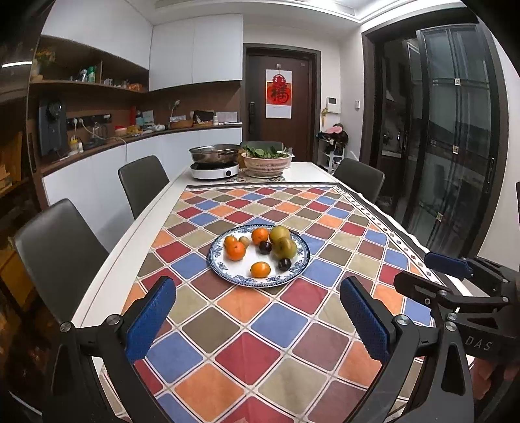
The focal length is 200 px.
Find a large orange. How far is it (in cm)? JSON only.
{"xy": [235, 250], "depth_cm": 40.1}
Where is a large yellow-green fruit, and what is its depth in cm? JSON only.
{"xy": [279, 232], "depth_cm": 43.8}
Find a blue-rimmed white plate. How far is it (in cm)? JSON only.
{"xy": [235, 272], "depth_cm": 37.7}
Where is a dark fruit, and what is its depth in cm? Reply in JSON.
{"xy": [264, 247], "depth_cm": 42.9}
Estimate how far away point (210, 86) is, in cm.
177.7
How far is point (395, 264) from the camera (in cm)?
38.9
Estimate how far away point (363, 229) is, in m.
0.53
